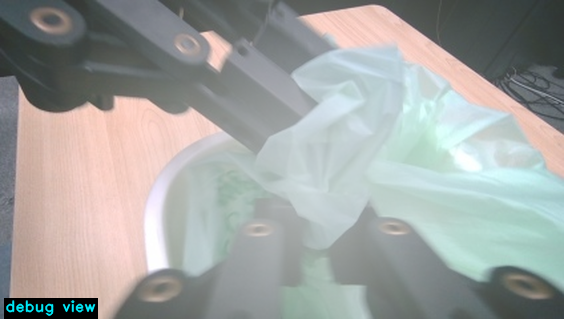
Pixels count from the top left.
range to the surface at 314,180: 3.3 inches
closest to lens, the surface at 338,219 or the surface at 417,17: the surface at 338,219
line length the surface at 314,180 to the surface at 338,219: 0.5 inches
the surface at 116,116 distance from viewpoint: 13.0 inches
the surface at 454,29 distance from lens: 52.5 inches
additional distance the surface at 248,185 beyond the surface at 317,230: 1.2 inches
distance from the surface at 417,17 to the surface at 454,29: 7.0 inches
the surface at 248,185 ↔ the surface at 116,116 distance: 11.4 inches
